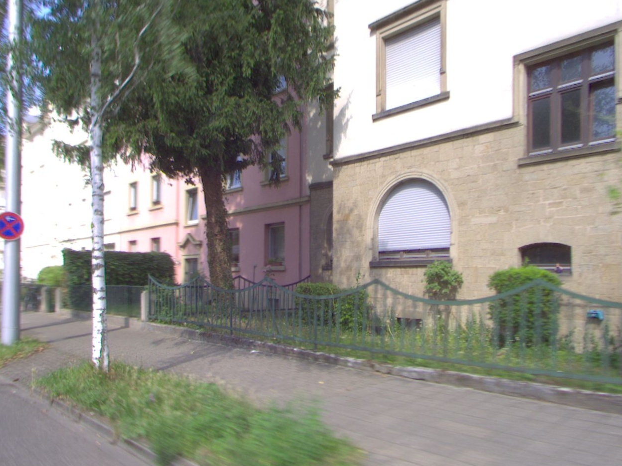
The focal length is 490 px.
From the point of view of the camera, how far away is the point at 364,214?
12.9 m

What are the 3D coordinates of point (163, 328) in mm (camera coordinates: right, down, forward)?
(-3693, 2292, 12077)

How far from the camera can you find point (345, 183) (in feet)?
44.0

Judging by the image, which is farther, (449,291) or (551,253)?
(449,291)

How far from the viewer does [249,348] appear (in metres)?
9.49

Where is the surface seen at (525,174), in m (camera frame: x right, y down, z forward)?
(4.26, -1.11, 9.90)

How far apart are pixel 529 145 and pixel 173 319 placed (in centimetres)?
906

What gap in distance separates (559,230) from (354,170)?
17.9 feet

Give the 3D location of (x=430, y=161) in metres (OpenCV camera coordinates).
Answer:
(2.75, -1.57, 11.52)

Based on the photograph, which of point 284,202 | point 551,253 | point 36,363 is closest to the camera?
point 36,363

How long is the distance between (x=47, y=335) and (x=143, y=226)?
1511 centimetres

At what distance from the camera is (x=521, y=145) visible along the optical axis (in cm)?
1001

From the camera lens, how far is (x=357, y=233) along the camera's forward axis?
510 inches

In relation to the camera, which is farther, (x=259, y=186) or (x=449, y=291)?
(x=259, y=186)

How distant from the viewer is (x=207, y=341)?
34.8 ft

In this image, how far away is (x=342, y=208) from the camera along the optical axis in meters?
13.4

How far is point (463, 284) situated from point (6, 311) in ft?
59.3

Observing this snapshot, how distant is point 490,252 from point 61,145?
974cm

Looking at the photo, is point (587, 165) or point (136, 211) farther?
point (136, 211)

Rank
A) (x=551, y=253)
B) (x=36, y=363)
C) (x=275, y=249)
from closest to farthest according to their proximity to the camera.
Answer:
(x=36, y=363) < (x=551, y=253) < (x=275, y=249)

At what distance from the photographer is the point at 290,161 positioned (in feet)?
59.7

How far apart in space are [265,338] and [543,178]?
6423 mm

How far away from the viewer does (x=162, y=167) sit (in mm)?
12844
